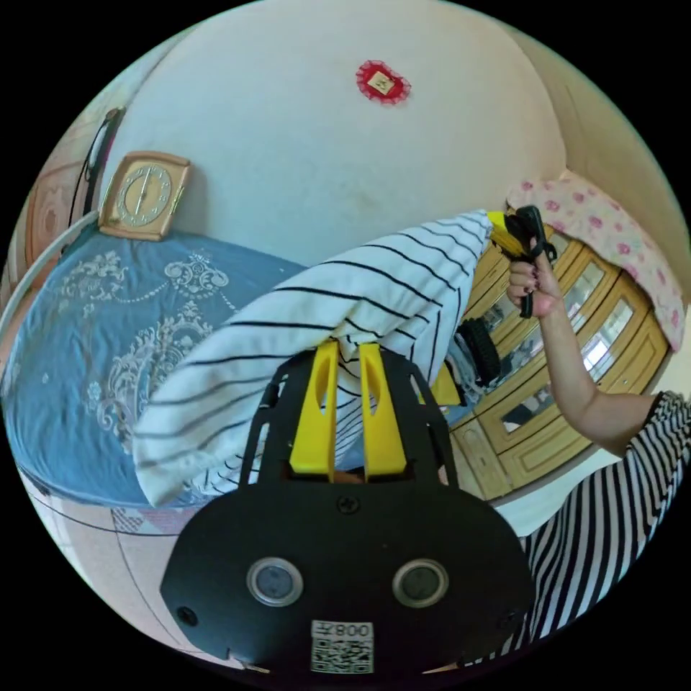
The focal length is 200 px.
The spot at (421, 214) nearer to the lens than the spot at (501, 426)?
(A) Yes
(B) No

A

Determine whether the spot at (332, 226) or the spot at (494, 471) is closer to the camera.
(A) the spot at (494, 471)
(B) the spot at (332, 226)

B

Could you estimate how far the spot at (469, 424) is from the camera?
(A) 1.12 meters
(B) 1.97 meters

B

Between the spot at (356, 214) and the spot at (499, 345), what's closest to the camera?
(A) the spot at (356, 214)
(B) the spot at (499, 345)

A

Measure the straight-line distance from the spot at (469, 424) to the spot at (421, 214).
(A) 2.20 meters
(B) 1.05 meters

A

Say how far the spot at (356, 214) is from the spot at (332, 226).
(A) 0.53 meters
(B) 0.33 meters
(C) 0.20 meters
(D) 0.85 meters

C

